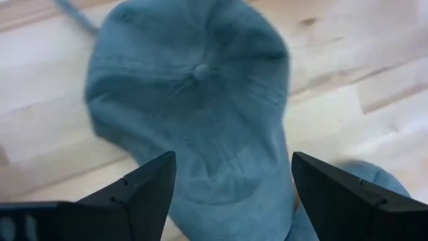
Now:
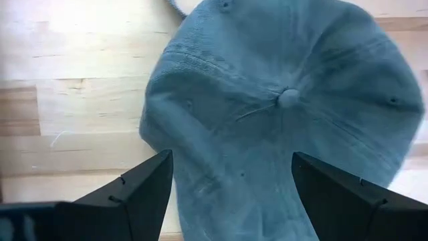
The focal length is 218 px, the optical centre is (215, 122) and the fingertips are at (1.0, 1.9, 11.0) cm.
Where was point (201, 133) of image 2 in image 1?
[141, 118]
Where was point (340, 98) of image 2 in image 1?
[239, 60]
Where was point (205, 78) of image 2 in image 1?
[126, 77]
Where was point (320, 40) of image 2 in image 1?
[207, 23]
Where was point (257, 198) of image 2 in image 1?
[200, 153]
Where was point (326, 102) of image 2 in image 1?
[231, 66]
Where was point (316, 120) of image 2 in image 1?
[229, 81]
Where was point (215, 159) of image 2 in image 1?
[160, 135]
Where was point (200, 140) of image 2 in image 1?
[142, 123]
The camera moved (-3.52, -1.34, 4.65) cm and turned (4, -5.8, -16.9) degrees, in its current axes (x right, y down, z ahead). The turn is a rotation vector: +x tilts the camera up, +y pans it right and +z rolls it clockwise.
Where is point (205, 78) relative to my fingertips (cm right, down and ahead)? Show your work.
Match in image 1: (126, 77)
Lens distortion: small
Without the rotation = (126, 77) rotated by (-4, 5.8, 16.9) degrees = (165, 74)
Parallax in x = 165 - 205 = -40 px
Pixels from centre = 165 - 215 = -50 px
Depth = (focal length * move right - pixels from centre * move ahead) / parallax = (218 * (-3.52) - (-50) * 4.65) / (-40) = (-767.36 - (-232.5)) / (-40) = -534.86 / (-40) = 13.4 cm
Right of the camera = (x - centre x) * depth / focal length = (205 - 215) * 13.4 / 218 = -0.6 cm
Down from the camera = (y - centre y) * depth / focal length = (78 - 122) * 13.4 / 218 = -2.7 cm
From the fingertips = (right, down, depth) - fingertips = (-0.6, -2.7, 13.4) - (1.0, 1.9, 11.0) = (-1.6, -4.6, 2.4) cm
Would the fingertips close on that exact spot? no
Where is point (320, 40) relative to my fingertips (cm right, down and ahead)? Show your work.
Match in image 1: (207, 23)
Lens distortion: small
Without the rotation = (207, 23) rotated by (-4, 5.8, 16.9) degrees = (255, 45)
Parallax in x = 255 - 320 = -65 px
Pixels from centre = 255 - 215 = 40 px
Depth = (focal length * move right - pixels from centre * move ahead) / parallax = (218 * (-3.52) - 40 * 4.65) / (-65) = (-767.36 - 186) / (-65) = -953.36 / (-65) = 14.7 cm
Right of the camera = (x - centre x) * depth / focal length = (320 - 215) * 14.7 / 218 = 7.1 cm
Down from the camera = (y - centre y) * depth / focal length = (40 - 122) * 14.7 / 218 = -5.5 cm
From the fingertips = (right, down, depth) - fingertips = (7.1, -5.5, 14.7) - (1.0, 1.9, 11.0) = (6.1, -7.4, 3.7) cm
Would the fingertips close on that exact spot? no
